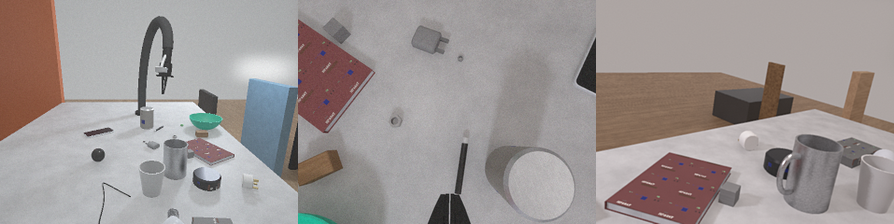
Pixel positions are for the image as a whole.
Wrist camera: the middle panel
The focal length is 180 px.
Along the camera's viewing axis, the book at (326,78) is 31 centimeters out.
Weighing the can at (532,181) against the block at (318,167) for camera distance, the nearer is the can.
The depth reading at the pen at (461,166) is 28 centimeters.
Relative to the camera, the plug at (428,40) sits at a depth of 31 centimeters.
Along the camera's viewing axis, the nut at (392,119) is 30 centimeters out.
